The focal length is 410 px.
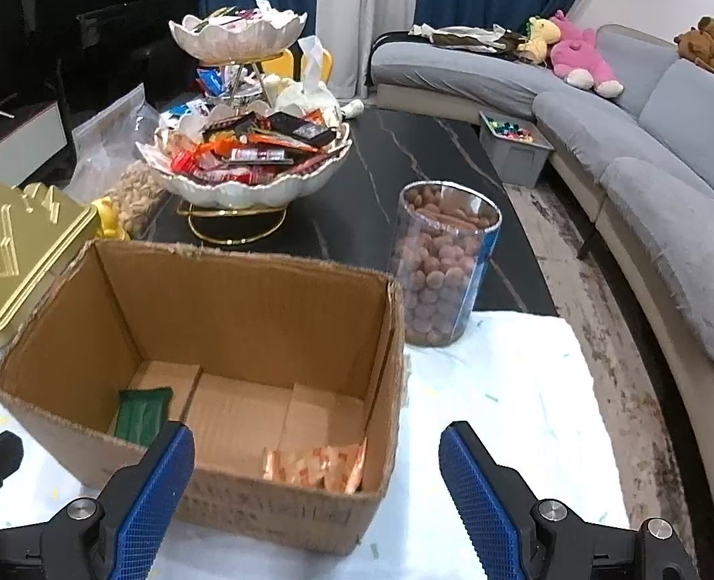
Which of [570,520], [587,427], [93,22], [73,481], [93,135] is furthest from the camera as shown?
[93,22]

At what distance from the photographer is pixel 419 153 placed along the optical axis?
2.617 feet

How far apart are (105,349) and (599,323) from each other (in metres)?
1.211

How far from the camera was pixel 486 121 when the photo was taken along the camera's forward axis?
1607mm

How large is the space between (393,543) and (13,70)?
2055mm

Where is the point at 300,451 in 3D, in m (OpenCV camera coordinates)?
(-0.041, 0.122, 0.291)

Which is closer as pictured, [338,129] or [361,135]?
[338,129]

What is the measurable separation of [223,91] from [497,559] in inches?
37.41

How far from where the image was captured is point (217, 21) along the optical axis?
1.492 ft

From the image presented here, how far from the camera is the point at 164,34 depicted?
5.694 ft

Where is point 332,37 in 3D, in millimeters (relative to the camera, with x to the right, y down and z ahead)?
(-111, -1508, 2121)

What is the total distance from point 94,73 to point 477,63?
5.762 feet

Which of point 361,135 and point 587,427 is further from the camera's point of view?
point 361,135

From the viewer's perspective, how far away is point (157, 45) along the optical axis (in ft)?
5.254

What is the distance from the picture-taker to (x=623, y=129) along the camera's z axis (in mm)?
1273

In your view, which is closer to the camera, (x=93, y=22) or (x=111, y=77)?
(x=93, y=22)

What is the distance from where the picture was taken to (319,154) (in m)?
0.492

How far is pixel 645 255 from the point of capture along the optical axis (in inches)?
35.58

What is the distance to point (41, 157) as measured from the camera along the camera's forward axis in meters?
1.204

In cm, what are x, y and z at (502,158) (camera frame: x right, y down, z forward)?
(60.3, -54.1, 155.9)

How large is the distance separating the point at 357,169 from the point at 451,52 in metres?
1.398

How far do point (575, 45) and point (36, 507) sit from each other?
2633 millimetres

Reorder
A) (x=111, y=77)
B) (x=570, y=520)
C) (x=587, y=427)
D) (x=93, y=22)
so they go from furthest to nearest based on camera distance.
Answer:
(x=111, y=77) → (x=93, y=22) → (x=587, y=427) → (x=570, y=520)
